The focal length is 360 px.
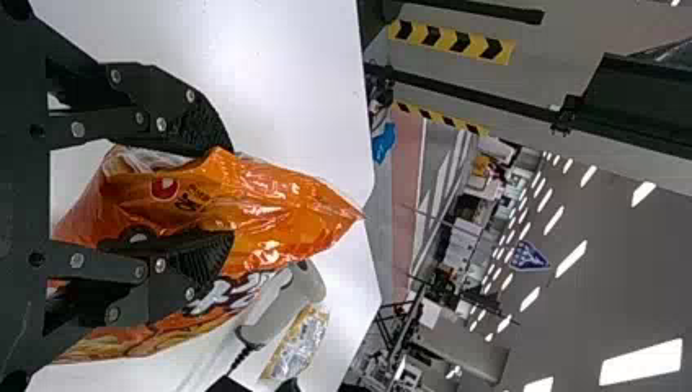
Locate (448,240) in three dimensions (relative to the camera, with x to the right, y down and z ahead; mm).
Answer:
(3120, 1429, 10850)

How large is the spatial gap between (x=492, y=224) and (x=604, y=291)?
6227mm

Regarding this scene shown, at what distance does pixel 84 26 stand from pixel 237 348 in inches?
19.32

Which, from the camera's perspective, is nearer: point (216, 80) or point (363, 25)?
point (216, 80)

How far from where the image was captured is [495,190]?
9.97 m

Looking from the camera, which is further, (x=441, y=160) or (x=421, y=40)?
(x=441, y=160)

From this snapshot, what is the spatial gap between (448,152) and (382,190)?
2962mm

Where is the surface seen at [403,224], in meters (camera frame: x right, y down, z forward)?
(0.853, 0.447, 5.242)

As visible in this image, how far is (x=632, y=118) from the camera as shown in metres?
1.27

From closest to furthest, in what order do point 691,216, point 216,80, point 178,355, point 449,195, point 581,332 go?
point 216,80, point 178,355, point 691,216, point 581,332, point 449,195

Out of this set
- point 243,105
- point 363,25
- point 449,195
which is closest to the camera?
point 243,105

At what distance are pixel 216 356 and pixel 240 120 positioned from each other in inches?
13.70

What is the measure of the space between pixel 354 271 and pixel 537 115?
94.2 cm

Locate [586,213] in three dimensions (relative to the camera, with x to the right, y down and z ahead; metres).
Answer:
(4.364, 0.341, 6.370)

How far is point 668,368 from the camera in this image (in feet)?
9.35

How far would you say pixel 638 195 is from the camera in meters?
4.63

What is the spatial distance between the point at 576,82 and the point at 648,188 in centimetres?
357.6

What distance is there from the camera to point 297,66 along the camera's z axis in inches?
16.70

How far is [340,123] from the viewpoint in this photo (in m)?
0.58

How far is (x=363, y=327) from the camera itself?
1.62 meters

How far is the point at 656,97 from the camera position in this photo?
1.21 m

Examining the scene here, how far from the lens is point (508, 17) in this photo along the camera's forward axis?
6.227ft

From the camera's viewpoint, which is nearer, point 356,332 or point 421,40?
point 356,332
